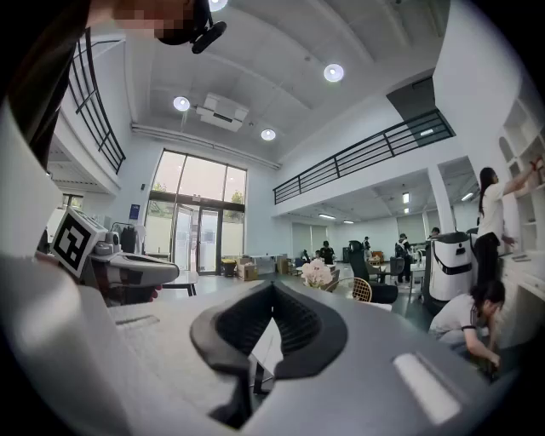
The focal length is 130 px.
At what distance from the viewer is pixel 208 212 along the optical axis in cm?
461.5

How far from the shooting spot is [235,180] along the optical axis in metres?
5.387

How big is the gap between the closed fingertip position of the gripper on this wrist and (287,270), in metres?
5.915

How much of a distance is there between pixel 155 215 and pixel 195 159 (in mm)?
2675

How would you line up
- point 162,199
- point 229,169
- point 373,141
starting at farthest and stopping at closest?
point 229,169 → point 162,199 → point 373,141

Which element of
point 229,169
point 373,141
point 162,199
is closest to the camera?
point 373,141

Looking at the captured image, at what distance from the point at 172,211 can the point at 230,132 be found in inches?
158.47

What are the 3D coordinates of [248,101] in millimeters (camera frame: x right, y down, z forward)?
(-913, -4258, 3731)

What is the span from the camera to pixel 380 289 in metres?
1.112

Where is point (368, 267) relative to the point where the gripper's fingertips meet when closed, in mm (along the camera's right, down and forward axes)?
(1688, 837, 1774)

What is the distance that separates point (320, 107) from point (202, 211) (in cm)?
604.8

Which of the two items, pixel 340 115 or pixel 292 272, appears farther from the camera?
pixel 292 272

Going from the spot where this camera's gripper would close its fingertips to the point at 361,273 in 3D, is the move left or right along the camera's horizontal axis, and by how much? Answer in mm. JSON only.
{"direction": "right", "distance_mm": 1220}

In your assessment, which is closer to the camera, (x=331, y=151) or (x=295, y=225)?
(x=331, y=151)

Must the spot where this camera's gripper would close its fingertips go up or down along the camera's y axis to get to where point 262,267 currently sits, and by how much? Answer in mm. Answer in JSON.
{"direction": "down", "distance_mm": 2039}

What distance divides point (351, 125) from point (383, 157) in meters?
1.597

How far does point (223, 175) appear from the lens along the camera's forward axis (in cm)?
514.2

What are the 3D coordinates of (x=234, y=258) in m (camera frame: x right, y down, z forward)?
(-1.531, 1.631, 4.867)

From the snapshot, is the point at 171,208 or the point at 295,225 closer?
the point at 171,208

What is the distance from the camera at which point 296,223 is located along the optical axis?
22.371 feet

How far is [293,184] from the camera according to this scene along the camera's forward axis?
5.065 meters

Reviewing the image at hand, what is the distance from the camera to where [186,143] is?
4.148 m

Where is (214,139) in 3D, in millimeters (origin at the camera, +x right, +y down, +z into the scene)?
(-2368, -3151, 4435)

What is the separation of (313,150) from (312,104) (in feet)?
6.370

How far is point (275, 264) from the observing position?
550.0cm

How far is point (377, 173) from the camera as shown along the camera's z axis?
2.437m

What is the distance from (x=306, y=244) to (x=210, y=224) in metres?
5.076
